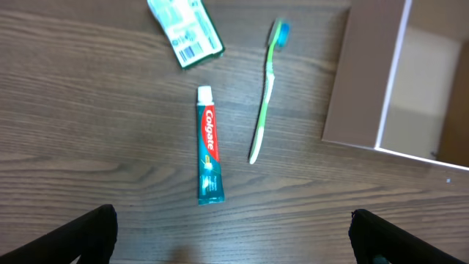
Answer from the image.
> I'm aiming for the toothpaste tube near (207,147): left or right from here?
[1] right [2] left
2
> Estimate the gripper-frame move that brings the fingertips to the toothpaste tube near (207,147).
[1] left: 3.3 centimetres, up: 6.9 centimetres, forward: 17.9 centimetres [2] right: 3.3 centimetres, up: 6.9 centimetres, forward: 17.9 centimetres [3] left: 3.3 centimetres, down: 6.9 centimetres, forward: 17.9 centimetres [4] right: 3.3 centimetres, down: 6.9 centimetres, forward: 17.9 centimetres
3
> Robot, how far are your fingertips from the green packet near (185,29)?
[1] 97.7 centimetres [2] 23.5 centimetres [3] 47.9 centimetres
2
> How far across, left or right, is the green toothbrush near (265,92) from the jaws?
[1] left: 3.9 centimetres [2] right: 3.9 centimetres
2
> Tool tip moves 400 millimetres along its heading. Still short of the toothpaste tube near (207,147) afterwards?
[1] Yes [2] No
2
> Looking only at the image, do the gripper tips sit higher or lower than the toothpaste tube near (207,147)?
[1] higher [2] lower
2
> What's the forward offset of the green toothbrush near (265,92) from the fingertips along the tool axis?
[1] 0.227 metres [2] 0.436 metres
1
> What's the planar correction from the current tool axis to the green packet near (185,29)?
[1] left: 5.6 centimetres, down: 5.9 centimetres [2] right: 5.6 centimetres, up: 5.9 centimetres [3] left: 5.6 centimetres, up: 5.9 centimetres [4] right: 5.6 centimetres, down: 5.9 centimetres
3
